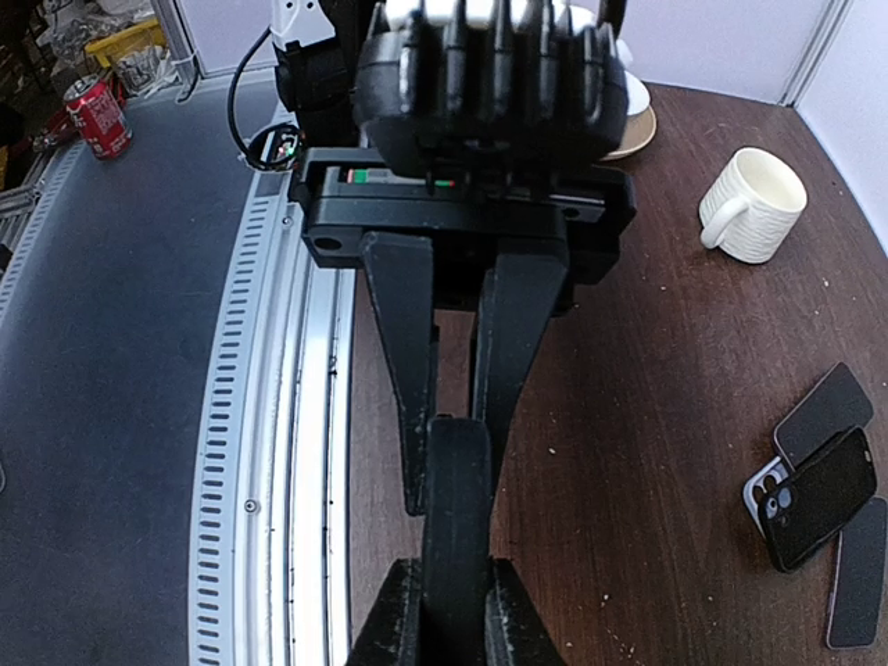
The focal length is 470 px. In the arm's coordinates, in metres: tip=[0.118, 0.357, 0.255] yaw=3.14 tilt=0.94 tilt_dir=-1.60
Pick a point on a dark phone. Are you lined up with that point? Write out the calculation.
Dark phone: at (815, 502)
Where the gripper would land if lowered vertically: (458, 581)
Error right in the picture ≈ 0.309 m
Error up in the picture ≈ 0.018 m
Picture right, in the arm's axes = (cos(yaw), sin(yaw)) = (cos(3.14), sin(3.14)) = (-1.000, 0.002)
Picture up, in the arm's axes = (-sin(yaw), cos(yaw)) = (-0.002, -1.000)
Move = error right × picture right + error up × picture up = 0.309 × (-1.000, 0.002) + 0.018 × (-0.002, -1.000) = (-0.309, -0.017) m
Target = tip + move = (0.118, 0.357) + (-0.309, -0.017) = (-0.191, 0.340) m
Length of the move = √((-0.309)² + (-0.017)²) = 0.309 m
Lined up (within 0.02 m)? 0.309 ≥ 0.02, so no
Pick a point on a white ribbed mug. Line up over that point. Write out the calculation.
White ribbed mug: at (756, 200)
Where the gripper would land if lowered vertically: (458, 581)
Error right in the picture ≈ 0.297 m
Error up in the picture ≈ 0.291 m
Picture right, in the arm's axes = (cos(yaw), sin(yaw)) = (cos(3.14), sin(3.14)) = (-1.000, 0.002)
Picture up, in the arm's axes = (-sin(yaw), cos(yaw)) = (-0.002, -1.000)
Move = error right × picture right + error up × picture up = 0.297 × (-1.000, 0.002) + 0.291 × (-0.002, -1.000) = (-0.298, -0.290) m
Target = tip + move = (0.118, 0.357) + (-0.298, -0.290) = (-0.180, 0.067) m
Length of the move = √((-0.298)² + (-0.290)²) = 0.416 m
Already lined up (within 0.02 m)? 0.416 ≥ 0.02, so no
